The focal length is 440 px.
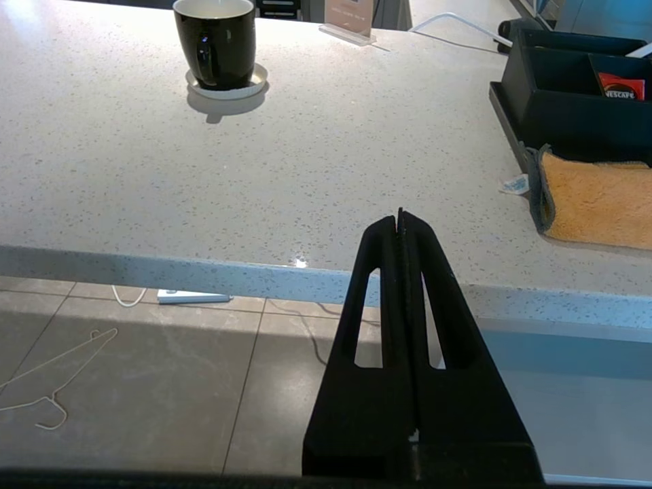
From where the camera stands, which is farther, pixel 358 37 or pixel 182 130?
pixel 358 37

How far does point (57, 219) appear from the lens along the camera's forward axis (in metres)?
0.38

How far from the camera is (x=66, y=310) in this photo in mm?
1354

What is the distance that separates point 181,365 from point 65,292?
1.560 feet

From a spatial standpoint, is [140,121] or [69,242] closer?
[69,242]

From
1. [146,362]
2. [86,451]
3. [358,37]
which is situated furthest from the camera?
[146,362]

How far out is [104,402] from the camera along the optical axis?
116.9 cm

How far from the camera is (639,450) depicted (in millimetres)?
615

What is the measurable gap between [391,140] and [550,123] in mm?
174

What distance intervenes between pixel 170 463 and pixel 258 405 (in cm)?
23.7

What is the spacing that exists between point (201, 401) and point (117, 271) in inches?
36.06

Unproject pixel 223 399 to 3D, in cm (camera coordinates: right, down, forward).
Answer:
(-27.5, 41.2, 116.8)

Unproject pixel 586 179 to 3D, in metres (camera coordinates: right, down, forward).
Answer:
(0.238, -0.059, 0.380)

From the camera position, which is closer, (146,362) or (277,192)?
(277,192)

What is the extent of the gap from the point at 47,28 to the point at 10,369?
3.238 feet

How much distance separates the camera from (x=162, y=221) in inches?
14.99

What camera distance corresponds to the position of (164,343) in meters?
1.28

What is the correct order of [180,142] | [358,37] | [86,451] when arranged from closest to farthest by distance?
[180,142], [358,37], [86,451]

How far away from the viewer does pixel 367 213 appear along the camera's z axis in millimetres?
391

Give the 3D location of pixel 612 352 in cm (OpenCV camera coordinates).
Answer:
(49.8, 19.0, 71.5)

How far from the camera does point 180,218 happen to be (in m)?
0.38

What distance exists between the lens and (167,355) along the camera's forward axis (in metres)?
1.25

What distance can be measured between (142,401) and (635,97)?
1.24 m
